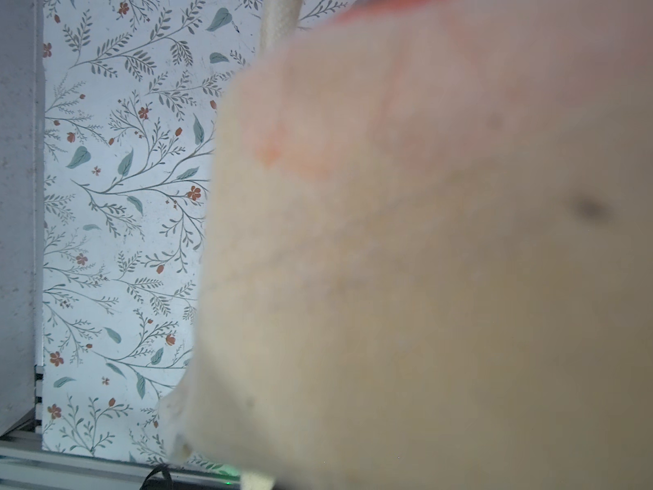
The surface at (136, 368) and the surface at (26, 64) sit about 40 cm from each other.
The depth of the surface at (142, 272) is 33 cm.
Looking through the camera, the surface at (136, 368) is about 34 cm away.
The distance from the camera to the surface at (111, 357) comes out to 34 cm.
The range from the camera to the surface at (26, 64) is 36 cm.
The surface at (157, 124) appears at a camera distance of 32 cm.
